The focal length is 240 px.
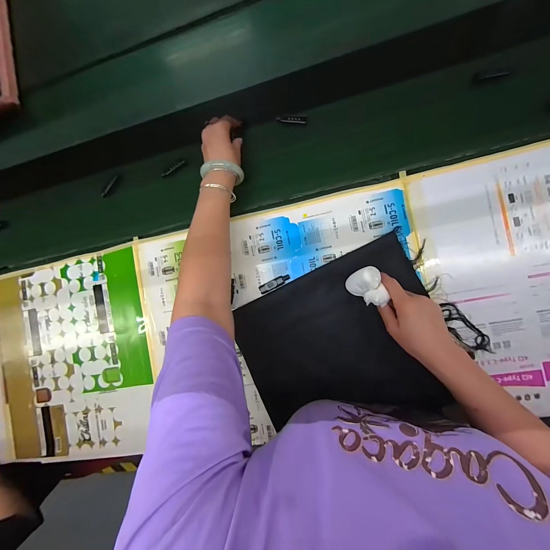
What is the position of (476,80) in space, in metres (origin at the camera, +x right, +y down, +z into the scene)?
(0.316, -0.305, 0.376)

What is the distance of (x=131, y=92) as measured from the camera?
50.4cm

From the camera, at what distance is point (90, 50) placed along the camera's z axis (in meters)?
0.634

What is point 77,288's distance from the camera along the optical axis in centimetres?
48.8

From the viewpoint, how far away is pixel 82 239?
494mm

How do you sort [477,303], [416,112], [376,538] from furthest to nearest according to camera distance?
[416,112], [477,303], [376,538]

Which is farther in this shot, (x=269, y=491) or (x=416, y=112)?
(x=416, y=112)

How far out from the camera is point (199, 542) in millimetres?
144

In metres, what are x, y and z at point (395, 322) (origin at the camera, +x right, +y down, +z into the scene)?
(0.172, 0.068, 0.340)

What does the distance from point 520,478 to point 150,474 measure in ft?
1.002

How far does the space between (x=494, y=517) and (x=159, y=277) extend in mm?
511

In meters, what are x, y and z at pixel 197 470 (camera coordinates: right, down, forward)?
(-0.056, 0.140, 0.171)

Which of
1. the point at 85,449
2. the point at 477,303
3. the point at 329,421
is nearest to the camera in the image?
the point at 329,421

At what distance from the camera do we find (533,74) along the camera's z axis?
345 millimetres

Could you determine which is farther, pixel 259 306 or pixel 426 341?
pixel 259 306

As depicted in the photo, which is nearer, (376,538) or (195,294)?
(376,538)

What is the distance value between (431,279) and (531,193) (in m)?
0.190

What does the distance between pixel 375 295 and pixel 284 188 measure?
245 millimetres

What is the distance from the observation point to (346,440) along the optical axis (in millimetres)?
236

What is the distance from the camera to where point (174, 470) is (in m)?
0.173

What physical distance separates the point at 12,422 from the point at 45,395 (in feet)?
0.357

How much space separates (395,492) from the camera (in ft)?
0.646

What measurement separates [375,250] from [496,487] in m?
0.286
